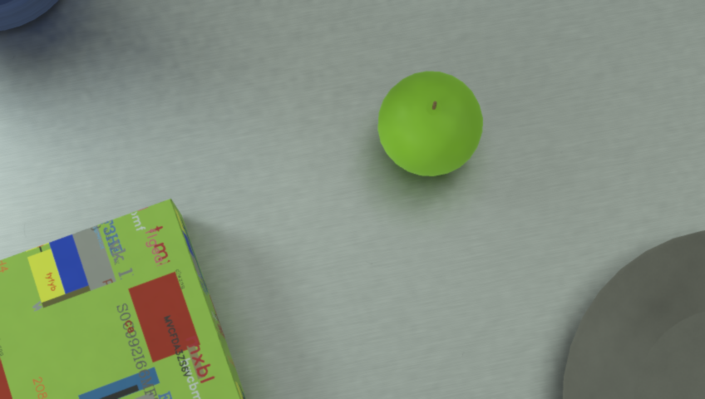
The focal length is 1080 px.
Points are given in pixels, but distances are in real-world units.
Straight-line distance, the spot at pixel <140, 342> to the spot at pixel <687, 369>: 370 mm.
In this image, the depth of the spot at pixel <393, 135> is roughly 730 mm.
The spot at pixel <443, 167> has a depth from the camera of 735 mm.
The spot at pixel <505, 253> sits 764 mm from the camera.
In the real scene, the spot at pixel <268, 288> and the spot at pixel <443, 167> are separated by 149 mm, point to point.
